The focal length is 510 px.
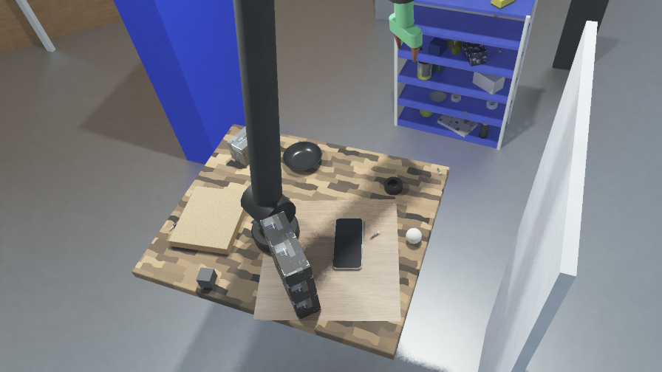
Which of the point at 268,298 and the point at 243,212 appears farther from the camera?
the point at 243,212

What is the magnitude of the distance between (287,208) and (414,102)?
173.4 cm

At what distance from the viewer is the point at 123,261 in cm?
250.3

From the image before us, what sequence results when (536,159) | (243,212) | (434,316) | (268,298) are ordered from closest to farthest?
1. (268,298)
2. (243,212)
3. (434,316)
4. (536,159)

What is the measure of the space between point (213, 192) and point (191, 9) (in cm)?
123.2

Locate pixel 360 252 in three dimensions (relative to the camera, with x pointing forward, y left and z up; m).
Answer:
(1.283, -0.076, -0.169)

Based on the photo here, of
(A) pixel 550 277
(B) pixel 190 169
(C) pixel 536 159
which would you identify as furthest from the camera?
(B) pixel 190 169

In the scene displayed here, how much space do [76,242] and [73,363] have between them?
0.667m

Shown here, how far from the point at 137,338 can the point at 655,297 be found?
2.227 meters

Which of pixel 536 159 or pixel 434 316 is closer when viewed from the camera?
pixel 434 316

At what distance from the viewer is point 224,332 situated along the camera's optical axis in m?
2.211

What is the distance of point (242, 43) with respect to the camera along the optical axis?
926mm

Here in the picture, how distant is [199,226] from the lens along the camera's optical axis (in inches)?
53.62

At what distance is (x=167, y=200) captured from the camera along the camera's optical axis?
8.967 feet

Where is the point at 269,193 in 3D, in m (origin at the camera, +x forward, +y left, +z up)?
(1.182, 0.144, -0.018)

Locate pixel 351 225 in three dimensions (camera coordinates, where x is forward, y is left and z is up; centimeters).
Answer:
(134.0, -5.4, -10.5)

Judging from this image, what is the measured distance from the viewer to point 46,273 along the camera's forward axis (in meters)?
2.502

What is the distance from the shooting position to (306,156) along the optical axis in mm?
1522

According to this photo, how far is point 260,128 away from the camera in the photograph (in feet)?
3.446

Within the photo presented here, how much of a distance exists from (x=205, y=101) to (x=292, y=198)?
52.48 inches

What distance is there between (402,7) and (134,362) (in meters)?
1.828

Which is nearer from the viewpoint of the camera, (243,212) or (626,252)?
(243,212)

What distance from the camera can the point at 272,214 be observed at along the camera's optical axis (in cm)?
120.1
